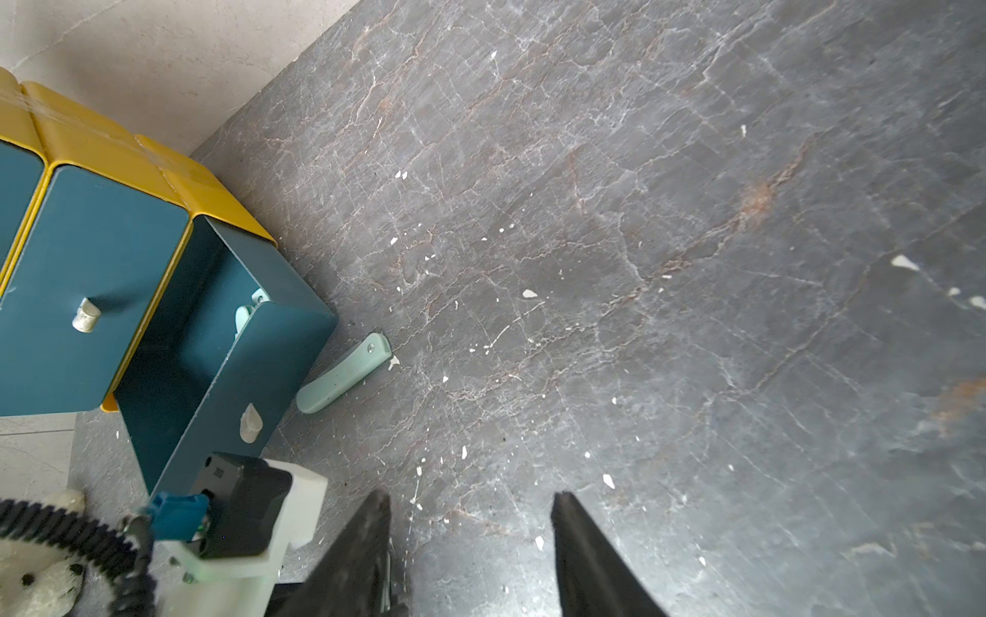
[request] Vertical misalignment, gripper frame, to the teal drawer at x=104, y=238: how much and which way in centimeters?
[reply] Offset is 2.1 cm up.
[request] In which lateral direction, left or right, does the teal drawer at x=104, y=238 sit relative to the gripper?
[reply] For the teal drawer at x=104, y=238, it's left.
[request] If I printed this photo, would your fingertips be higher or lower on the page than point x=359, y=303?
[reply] In the photo, the fingertips appear lower than point x=359, y=303.
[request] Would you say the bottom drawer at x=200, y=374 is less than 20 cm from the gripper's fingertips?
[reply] No.
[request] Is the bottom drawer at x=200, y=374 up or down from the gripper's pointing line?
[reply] Shift down.
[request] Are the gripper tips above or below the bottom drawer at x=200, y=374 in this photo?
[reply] In the photo, the gripper tips are below the bottom drawer at x=200, y=374.
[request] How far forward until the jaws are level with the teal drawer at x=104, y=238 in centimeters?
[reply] I'd say 17.1 cm.
